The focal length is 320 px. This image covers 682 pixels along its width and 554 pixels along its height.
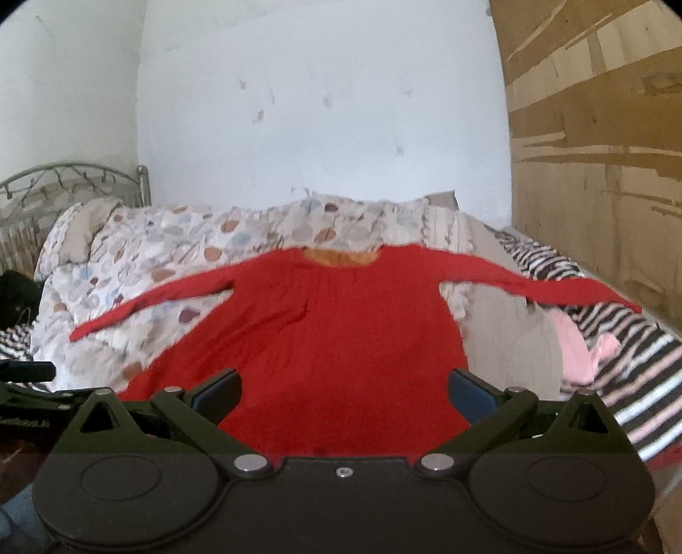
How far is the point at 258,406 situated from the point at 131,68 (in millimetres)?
2505

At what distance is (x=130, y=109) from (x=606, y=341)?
2570 mm

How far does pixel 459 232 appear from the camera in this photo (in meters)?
0.750

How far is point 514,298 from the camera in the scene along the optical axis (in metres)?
0.459

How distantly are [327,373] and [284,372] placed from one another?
5.6cm

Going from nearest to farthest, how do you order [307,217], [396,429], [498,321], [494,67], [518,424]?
1. [518,424]
2. [396,429]
3. [498,321]
4. [307,217]
5. [494,67]

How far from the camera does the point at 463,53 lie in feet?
4.123

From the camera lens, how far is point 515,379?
0.271m

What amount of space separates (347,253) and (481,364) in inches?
16.84

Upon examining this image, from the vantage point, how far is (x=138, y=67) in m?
1.479

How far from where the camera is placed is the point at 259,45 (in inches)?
55.07

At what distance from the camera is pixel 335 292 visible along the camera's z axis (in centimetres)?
49.9

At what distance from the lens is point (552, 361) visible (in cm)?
28.2

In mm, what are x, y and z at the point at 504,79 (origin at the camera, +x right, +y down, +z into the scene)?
(834, -1135, 1239)

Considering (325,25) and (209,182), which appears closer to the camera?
(325,25)

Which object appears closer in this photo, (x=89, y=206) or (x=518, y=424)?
(x=518, y=424)

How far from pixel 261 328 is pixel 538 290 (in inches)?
18.20

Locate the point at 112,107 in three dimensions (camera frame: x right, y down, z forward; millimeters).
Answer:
(-1507, -1206, 1366)

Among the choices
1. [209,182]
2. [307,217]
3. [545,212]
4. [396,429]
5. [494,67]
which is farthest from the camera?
[209,182]

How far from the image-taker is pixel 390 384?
0.252 metres

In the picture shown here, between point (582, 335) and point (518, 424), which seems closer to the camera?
point (518, 424)

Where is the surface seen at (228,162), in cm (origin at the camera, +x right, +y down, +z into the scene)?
(-69.4, -78.0, 167.7)

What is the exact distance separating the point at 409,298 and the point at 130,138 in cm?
221.1
